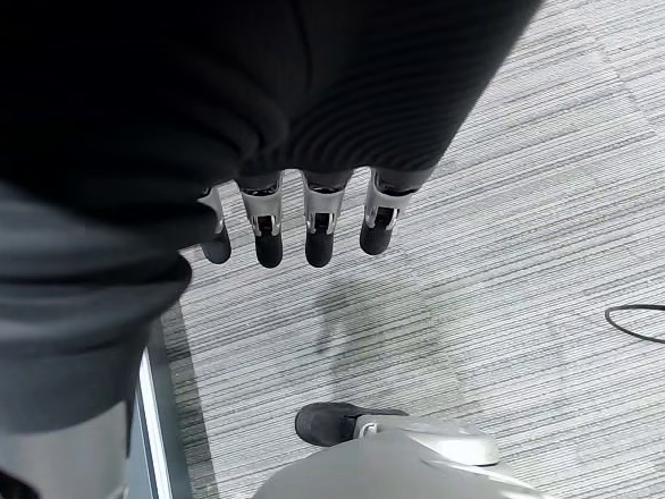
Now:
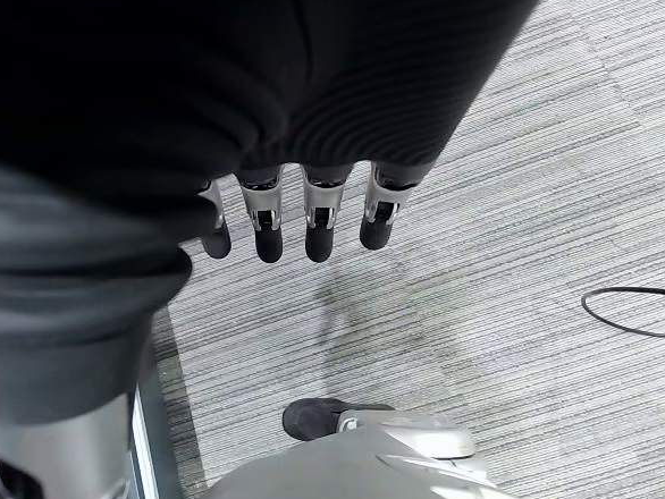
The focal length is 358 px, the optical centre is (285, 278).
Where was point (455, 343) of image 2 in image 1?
[470, 349]
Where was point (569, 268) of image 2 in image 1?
[585, 275]
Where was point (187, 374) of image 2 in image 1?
[200, 376]
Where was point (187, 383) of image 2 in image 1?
[199, 385]
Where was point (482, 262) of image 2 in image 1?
[498, 268]
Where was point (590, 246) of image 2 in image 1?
[606, 254]
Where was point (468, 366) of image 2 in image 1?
[483, 373]
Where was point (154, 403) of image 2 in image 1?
[165, 405]
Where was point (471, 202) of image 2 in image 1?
[486, 208]
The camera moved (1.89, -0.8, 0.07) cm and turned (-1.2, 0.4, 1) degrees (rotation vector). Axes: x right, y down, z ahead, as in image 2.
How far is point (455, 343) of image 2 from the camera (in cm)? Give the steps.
Match in image 1: (470, 349)
Lens distortion: small
With the camera's turn undone = (470, 349) rotated by (1.2, -0.4, -1) degrees = (467, 338)
Shift in x = 467 - 455 = 12 px
Pixels from centre = 467 - 285 = 182 px
Depth = (focal length * move right - pixels from centre * move ahead) / shift = (358 * 1.89 - 182 * 0.07) / 12 = (676.62 - 12.74) / 12 = 663.88 / 12 = 55.3 cm
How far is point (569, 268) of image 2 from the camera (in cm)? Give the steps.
Match in image 1: (585, 275)
Lens distortion: small
With the camera's turn undone = (585, 275) rotated by (1.2, -0.4, -1) degrees = (581, 262)
Shift in x = 581 - 569 = 12 px
Pixels from centre = 581 - 285 = 296 px
Depth = (focal length * move right - pixels from centre * move ahead) / shift = (358 * 1.89 - 296 * 0.07) / 12 = (676.62 - 20.72) / 12 = 655.9 / 12 = 54.7 cm
